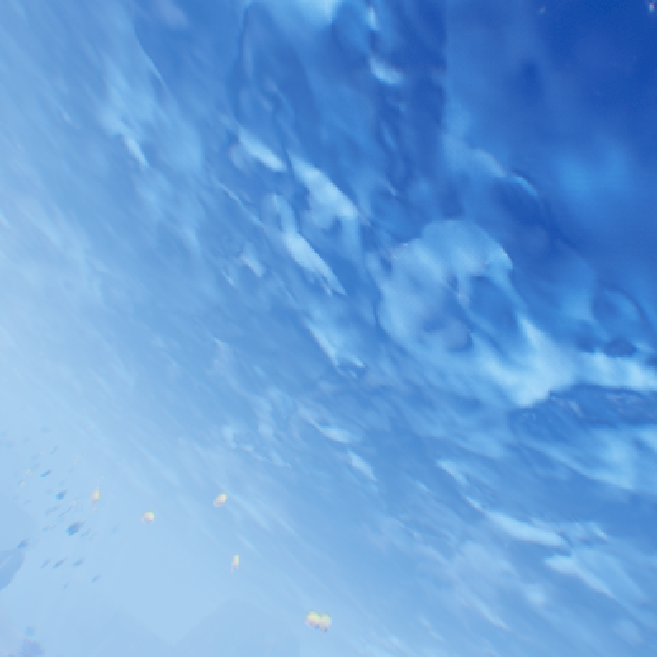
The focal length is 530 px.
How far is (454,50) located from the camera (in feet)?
26.4

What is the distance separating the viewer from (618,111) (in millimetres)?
7053

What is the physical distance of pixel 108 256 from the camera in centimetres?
2313

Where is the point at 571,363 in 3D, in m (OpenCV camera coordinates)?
(5.26, 0.74, 10.95)

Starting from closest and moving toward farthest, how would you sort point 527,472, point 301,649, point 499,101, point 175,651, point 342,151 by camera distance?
point 499,101 → point 342,151 → point 527,472 → point 175,651 → point 301,649

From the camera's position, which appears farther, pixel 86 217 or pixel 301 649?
pixel 301 649

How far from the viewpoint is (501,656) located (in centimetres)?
2475

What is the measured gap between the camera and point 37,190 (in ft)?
76.4

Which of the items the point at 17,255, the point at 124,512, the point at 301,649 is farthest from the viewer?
the point at 124,512

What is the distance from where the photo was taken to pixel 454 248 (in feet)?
35.8

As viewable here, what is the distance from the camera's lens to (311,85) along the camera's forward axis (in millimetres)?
10451

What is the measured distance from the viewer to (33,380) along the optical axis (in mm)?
52113

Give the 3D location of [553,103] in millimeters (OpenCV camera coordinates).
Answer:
(3577, -3575, 7575)

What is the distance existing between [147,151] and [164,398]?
58.7 feet

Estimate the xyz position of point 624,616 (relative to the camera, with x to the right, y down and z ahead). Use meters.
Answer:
(9.04, 8.60, 16.23)

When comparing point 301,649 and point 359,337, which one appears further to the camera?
point 301,649

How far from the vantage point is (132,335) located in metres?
27.7

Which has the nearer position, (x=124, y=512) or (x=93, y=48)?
(x=93, y=48)

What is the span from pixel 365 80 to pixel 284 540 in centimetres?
3056

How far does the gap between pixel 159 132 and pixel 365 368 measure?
902 cm

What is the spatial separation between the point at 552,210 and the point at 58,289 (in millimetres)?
28037

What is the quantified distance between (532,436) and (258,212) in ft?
30.6

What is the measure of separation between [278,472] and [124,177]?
1579 cm
